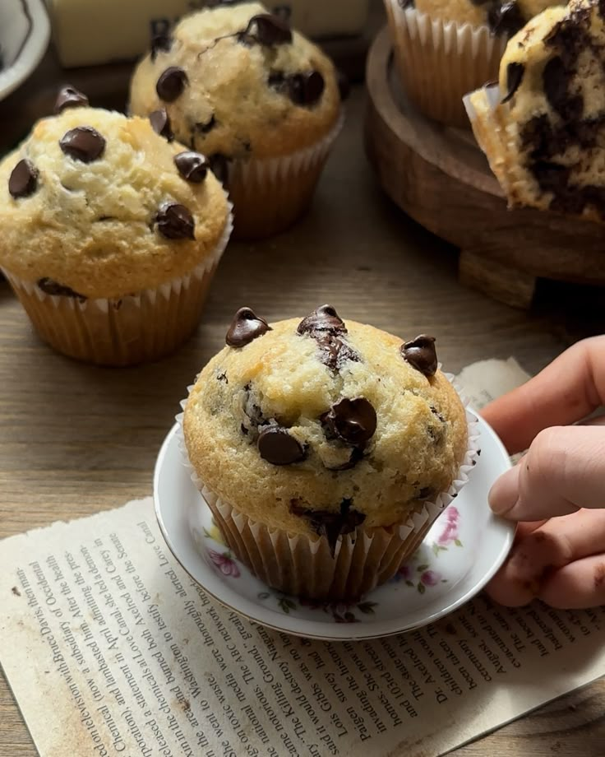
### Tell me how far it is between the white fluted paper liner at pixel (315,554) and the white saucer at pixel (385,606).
around 0.032 m

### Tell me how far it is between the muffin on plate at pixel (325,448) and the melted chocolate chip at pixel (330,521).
around 0.017 m

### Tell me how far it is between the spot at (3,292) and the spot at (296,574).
around 0.176 m

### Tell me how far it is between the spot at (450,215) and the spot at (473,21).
around 0.063 m

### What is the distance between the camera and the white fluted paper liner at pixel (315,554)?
around 0.331 m

